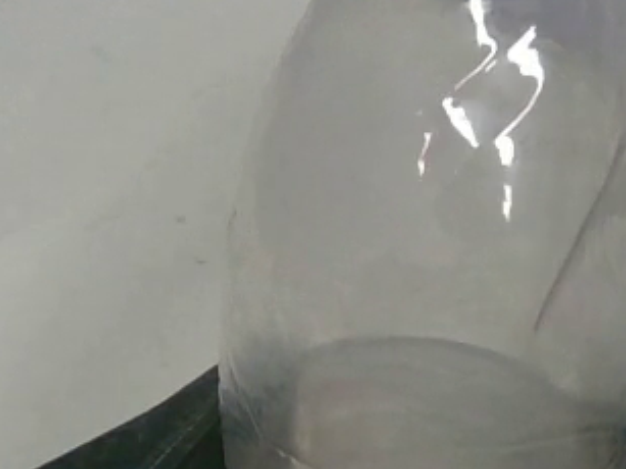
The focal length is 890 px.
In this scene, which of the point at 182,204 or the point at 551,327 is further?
the point at 182,204

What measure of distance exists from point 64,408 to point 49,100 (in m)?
0.197

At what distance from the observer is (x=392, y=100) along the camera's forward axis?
8.6cm

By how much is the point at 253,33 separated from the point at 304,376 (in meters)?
0.541

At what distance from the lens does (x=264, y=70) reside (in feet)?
1.937

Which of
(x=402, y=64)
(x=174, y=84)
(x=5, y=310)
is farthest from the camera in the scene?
(x=174, y=84)

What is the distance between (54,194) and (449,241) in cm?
44.2

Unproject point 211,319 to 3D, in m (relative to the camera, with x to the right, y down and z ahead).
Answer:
(-0.050, 0.044, 0.469)

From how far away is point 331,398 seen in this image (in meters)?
0.091

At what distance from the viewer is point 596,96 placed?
0.294 ft

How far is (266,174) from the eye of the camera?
0.099 m

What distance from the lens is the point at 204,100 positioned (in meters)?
0.565

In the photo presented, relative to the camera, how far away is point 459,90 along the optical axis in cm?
8.4

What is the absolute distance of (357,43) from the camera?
88mm

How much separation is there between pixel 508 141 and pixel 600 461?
0.037m

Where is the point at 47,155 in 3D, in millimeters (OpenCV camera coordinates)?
(-141, -43, 516)

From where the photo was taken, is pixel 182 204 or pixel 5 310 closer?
pixel 5 310

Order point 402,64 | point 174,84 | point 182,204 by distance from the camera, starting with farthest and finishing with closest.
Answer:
point 174,84, point 182,204, point 402,64

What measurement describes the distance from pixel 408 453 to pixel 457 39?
42 millimetres

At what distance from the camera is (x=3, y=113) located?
20.85 inches

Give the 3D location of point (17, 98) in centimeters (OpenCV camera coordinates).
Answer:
(-16.3, -7.7, 53.7)

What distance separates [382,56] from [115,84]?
1.619 ft
